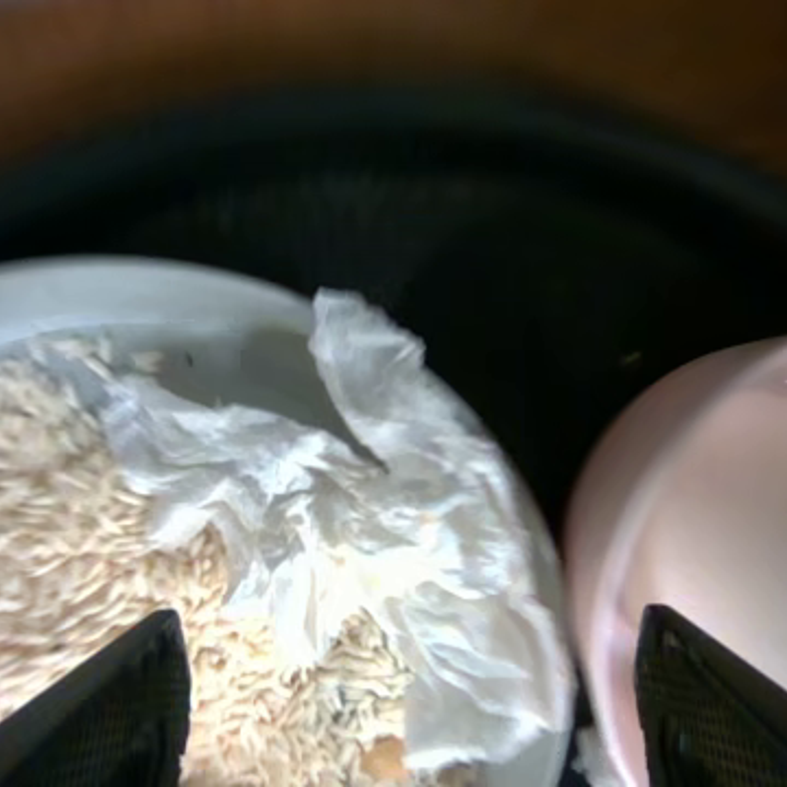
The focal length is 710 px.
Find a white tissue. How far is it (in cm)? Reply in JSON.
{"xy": [359, 534], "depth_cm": 15.4}
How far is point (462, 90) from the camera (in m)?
0.15
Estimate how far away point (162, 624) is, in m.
0.09
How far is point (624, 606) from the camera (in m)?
0.14
